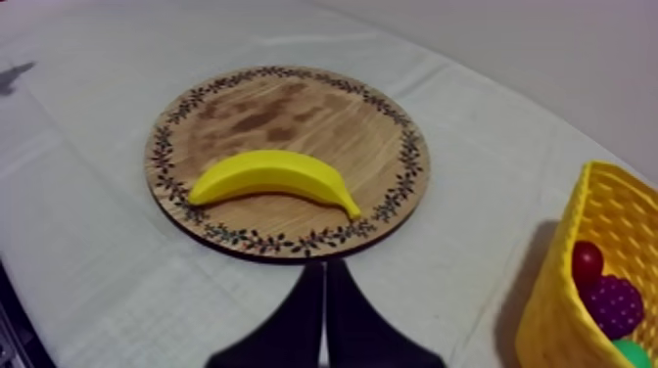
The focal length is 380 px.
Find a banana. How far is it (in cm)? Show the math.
Pixel: (273, 176)
Edge pixels: (202, 174), (345, 187)
Apparent span = √((345 − 202)² + (187 − 174)²) = 144 px
Actual span ≈ 12.6 cm
Distance = focal length × actual span ÷ apparent span = 380 × 12.6 ÷ 144 = 33.2 cm
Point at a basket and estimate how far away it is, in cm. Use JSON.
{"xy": [558, 312], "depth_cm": 20.5}
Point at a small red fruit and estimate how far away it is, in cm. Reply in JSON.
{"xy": [586, 261], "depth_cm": 29.6}
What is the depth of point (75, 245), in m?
0.272
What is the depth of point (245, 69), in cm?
48.1
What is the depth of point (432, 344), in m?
0.269
